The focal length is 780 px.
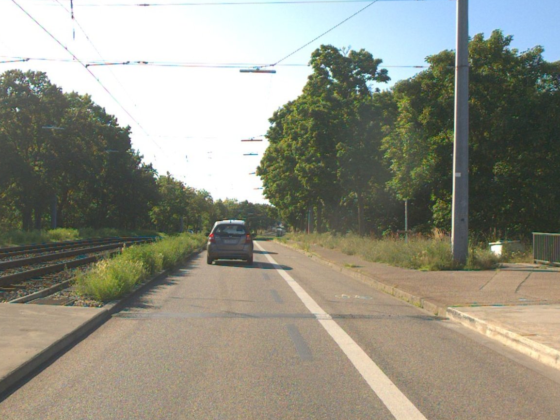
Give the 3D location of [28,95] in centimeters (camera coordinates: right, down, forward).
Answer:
(-2123, -920, 6549)

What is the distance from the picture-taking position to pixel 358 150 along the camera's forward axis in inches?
1716

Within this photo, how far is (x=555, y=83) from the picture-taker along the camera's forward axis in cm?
3708

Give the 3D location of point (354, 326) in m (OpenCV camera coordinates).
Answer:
(1.09, 1.63, 11.48)

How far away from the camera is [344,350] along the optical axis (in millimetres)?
9325

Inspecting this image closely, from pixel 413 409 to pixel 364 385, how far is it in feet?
2.95

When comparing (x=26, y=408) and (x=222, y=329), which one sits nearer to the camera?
(x=26, y=408)

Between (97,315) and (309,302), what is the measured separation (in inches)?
188

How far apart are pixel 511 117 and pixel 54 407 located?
30983mm

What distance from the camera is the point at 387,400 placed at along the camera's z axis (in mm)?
6849

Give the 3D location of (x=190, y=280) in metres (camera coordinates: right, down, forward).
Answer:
(-2.28, 1.70, 19.84)

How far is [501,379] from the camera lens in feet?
26.1

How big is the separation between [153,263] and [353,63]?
81.8ft

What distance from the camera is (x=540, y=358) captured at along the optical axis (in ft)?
30.5

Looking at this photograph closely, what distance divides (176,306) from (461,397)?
7459 millimetres

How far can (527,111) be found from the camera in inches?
1437

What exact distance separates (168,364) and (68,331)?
6.73ft

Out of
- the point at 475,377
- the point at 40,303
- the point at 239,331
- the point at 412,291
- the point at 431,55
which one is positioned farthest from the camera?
the point at 431,55

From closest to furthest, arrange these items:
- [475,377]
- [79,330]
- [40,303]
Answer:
[475,377] < [79,330] < [40,303]

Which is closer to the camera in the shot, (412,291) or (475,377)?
(475,377)

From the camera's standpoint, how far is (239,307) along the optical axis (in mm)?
13797

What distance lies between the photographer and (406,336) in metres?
10.7

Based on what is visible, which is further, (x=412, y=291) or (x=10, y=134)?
(x=10, y=134)
